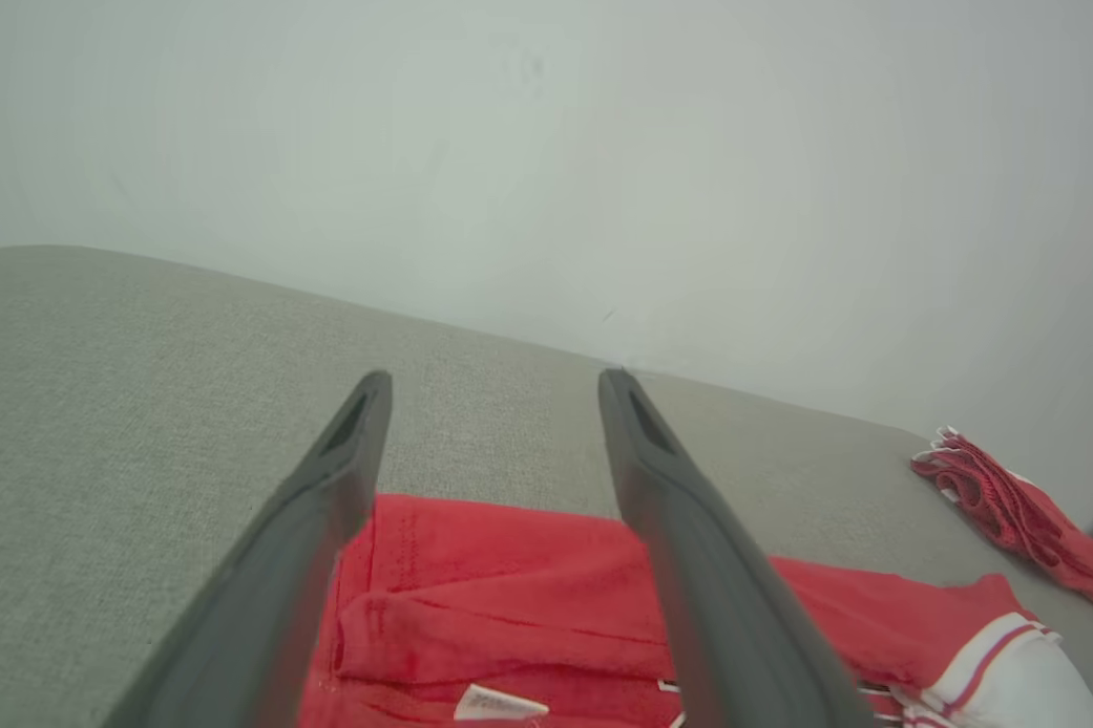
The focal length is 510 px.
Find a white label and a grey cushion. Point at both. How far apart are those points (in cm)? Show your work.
White label: pixel (484, 705), depth ≈ 17.8 cm
Grey cushion: pixel (79, 395), depth ≈ 25.8 cm
Difference in the image plane ≈ 23.7 cm
Depth difference = 25.8 − 17.8 = 8.0 cm
Distance = √(difference in the image plane² + depth difference²) = √(23.7² + 8.0²) = 25.0 cm
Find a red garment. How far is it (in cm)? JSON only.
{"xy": [1012, 509], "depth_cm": 40.2}
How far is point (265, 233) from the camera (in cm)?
56.7
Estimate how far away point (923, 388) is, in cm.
76.7
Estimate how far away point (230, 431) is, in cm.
26.4
